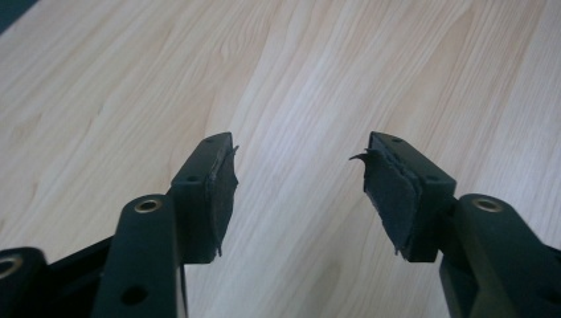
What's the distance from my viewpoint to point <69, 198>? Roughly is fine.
Approximately 8 in.
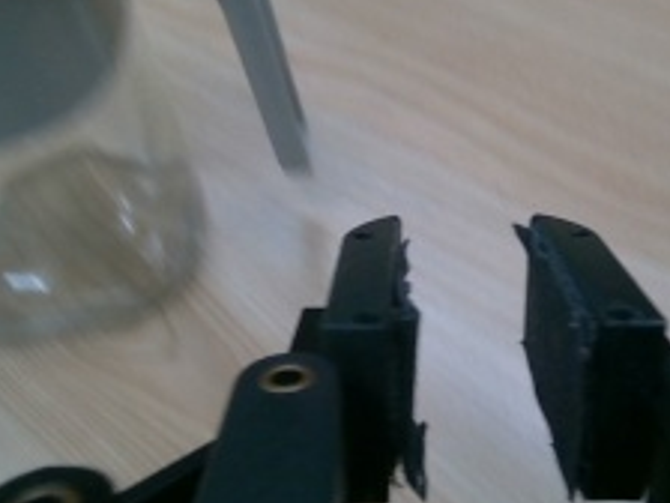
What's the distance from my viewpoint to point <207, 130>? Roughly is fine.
Approximately 9 in.
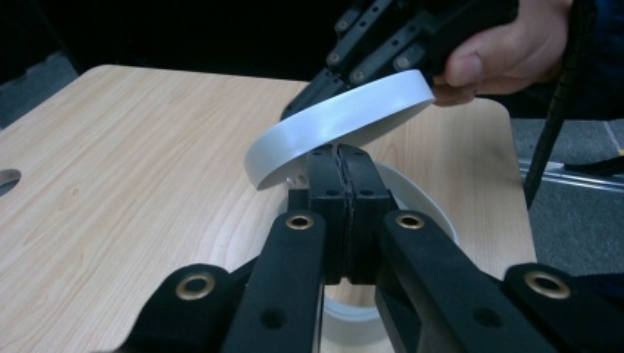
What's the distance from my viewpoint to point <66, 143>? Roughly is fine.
Approximately 15 in.
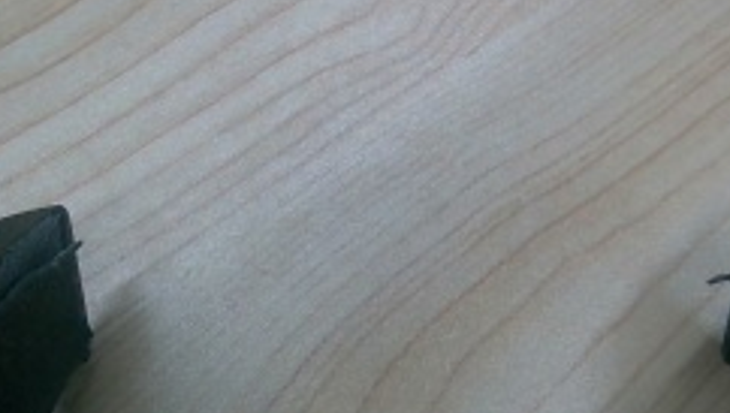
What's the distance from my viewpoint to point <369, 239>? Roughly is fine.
Approximately 4 in.
